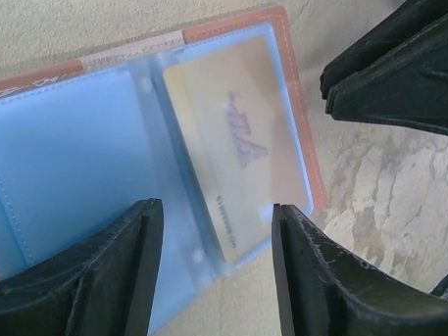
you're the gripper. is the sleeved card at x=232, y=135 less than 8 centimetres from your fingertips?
Yep.
